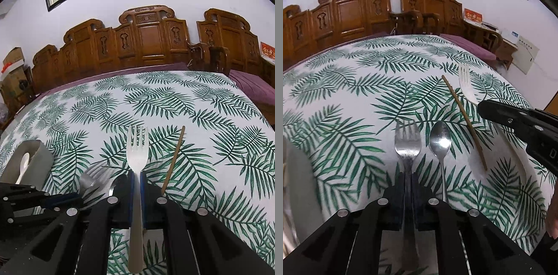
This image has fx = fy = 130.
<question>How much distance separates the camera from the brown chopstick at (470, 127)?</question>
<answer>Around 18.8 cm.</answer>
<question>I'd like to know which is nearer the camera: the white fork at (466, 86) or the metal spoon at (440, 140).</question>
<answer>The white fork.</answer>
<question>I want to know how far the metal fork at (407, 141) is from the camera.</question>
<answer>Around 14.2 cm.</answer>
<question>Compute the depth of the grey utensil holder at (298, 169) in camera coordinates.</question>
<answer>Around 8.9 cm.</answer>
<question>Next, the distance between the point at (387, 195) and the grey utensil holder at (298, 169).</question>
<answer>Around 10.5 cm.</answer>
